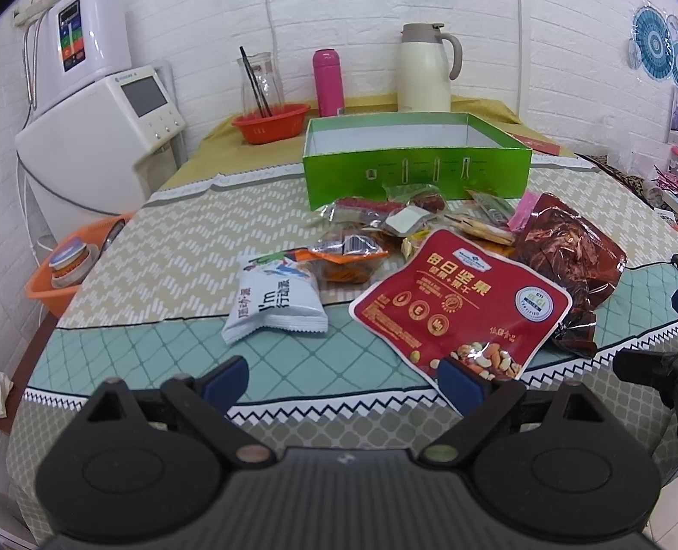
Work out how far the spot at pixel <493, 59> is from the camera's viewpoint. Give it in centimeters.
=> 65.3cm
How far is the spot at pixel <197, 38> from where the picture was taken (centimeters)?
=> 59.8cm
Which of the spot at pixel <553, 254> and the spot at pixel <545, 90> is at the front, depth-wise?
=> the spot at pixel <553, 254>
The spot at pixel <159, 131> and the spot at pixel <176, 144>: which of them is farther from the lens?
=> the spot at pixel <176, 144>
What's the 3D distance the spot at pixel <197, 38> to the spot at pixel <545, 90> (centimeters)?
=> 98.2cm
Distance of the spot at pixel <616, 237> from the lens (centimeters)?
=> 28.1cm
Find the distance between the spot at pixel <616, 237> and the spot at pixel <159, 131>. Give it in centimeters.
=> 87.6cm
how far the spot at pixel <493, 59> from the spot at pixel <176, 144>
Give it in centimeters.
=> 91.4cm
